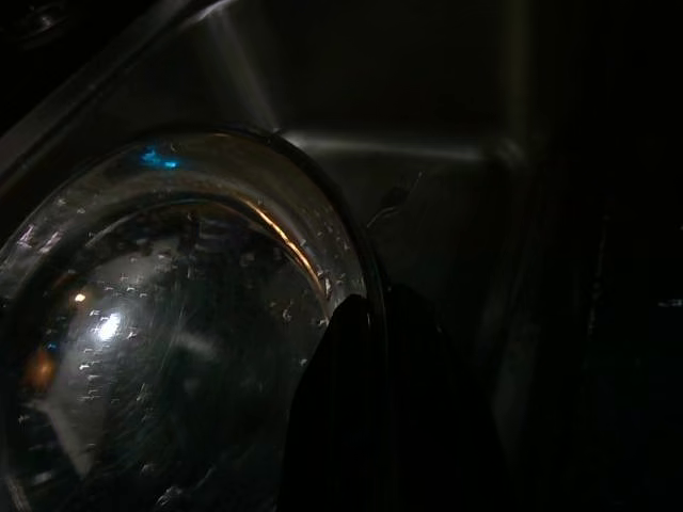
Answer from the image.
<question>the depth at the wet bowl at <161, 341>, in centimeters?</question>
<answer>The depth is 16.0cm.</answer>
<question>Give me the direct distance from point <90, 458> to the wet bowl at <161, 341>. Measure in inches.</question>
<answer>Roughly 1.8in in a straight line.</answer>
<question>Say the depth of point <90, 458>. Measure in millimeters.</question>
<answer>It's 151mm away.</answer>
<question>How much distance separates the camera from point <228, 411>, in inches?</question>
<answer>Estimated at 5.5in.</answer>
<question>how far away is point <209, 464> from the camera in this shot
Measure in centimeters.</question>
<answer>About 13.6cm from the camera.</answer>
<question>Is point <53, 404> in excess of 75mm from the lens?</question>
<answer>Yes.</answer>
